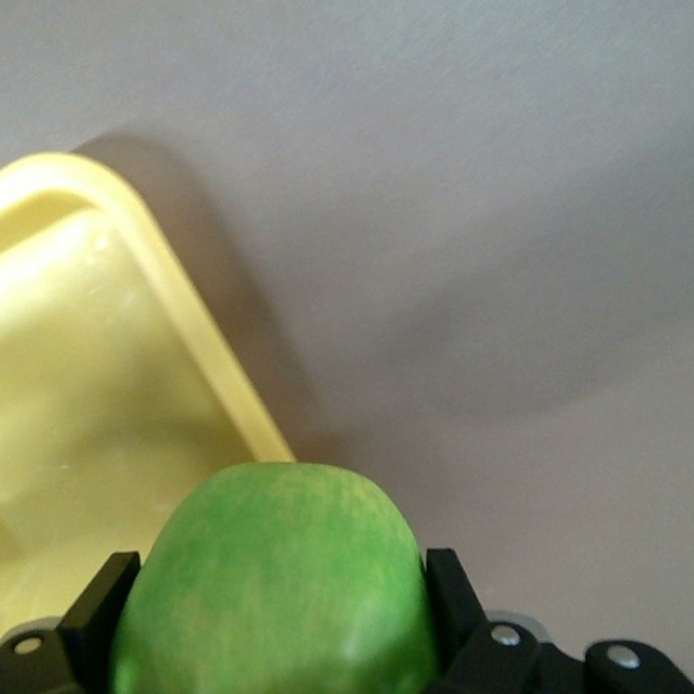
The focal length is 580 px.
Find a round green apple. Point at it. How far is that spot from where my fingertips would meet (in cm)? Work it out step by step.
Where the fingertips would meet: at (283, 568), depth ~ 16.4 cm
Round green apple: at (280, 595), depth ~ 11.4 cm
Forward = object depth - fingertip depth = 11.4 - 16.4 = -5.0 cm
Right of the fingertips ~ 0.3 cm
Down from the fingertips ~ -1.3 cm
Straight-line distance = sqrt(forward**2 + right**2 + down**2) = sqrt((-5.0)**2 + 0.3**2 + (-1.3)**2) = 5.2 cm
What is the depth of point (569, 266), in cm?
25.1
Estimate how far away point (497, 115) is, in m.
0.23
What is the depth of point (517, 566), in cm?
32.0
